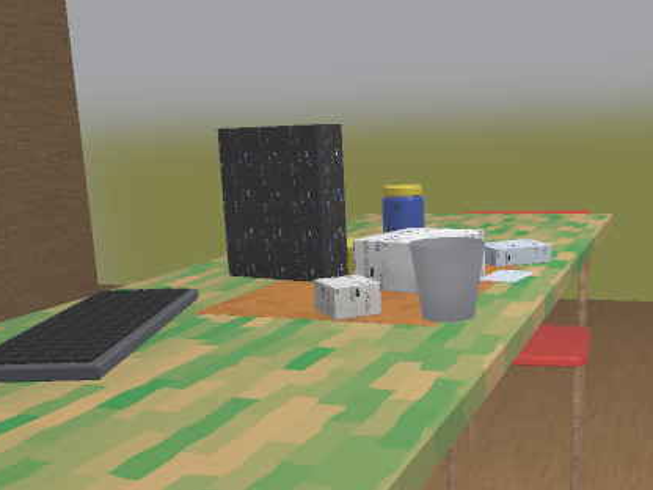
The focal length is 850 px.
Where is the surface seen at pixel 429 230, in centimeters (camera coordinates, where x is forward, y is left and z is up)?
(117.6, -14.3, 2.1)

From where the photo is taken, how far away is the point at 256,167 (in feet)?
3.947

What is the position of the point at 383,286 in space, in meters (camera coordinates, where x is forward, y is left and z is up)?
(1.084, -0.074, -0.053)

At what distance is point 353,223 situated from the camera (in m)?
1.903

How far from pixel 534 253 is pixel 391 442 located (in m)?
0.749

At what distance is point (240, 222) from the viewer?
4.049 ft

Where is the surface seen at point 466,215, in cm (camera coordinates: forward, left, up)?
(196.6, -32.7, 6.8)

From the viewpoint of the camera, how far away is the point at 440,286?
0.880m

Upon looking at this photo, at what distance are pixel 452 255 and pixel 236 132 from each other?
462 millimetres

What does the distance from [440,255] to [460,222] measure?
988 millimetres

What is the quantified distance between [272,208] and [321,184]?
0.089 meters

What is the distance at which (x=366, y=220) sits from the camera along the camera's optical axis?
195.8cm

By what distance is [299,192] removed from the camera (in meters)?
1.166

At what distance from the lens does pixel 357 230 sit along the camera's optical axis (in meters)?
1.779

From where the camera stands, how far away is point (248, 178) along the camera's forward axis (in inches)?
47.79

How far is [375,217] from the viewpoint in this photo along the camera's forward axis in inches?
79.52
